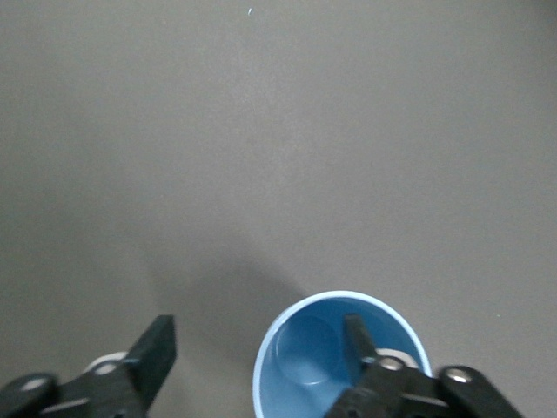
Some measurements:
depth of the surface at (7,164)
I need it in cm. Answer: 26.2 centimeters
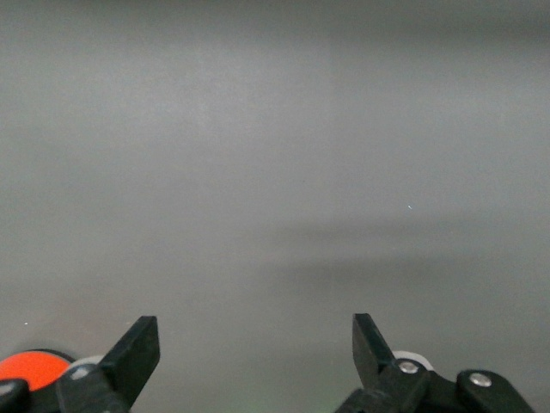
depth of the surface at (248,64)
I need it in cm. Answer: 53.1 centimeters
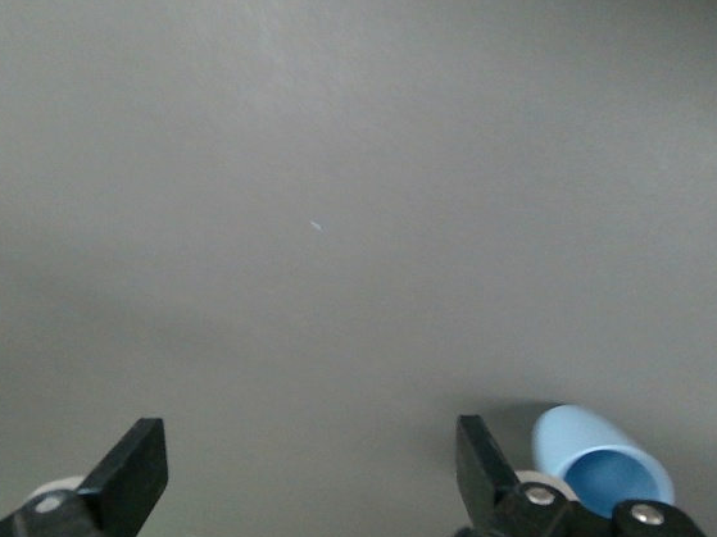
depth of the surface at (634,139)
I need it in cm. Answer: 42.3 centimeters
